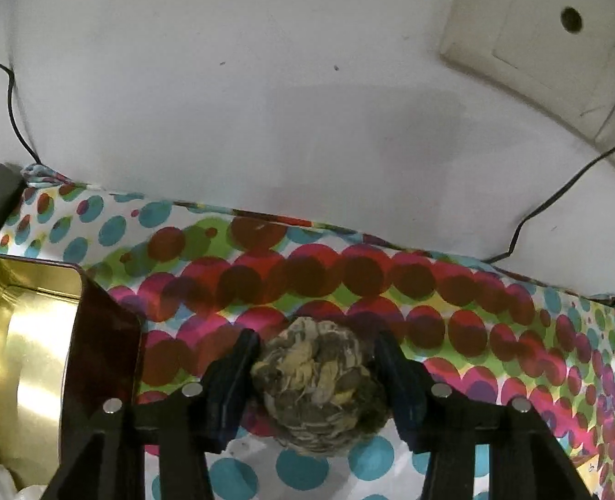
What's the distance to the white painted wall located at <229, 80> from the camera position in m? Return JSON.
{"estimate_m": 0.103}

Where along the depth axis is the spot at <276, 109>, counting from the camera in m? Return JSON.
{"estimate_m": 0.113}

In terms of distance to the camera, which is greater: the spot at <553, 212> or the spot at <443, 261>? Return JSON.
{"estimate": "spot at <443, 261>"}

Tell me how far it is between the spot at <163, 239> and the white painted wall located at <229, 80>. Report lengths in m. Return JSON.
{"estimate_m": 0.103}

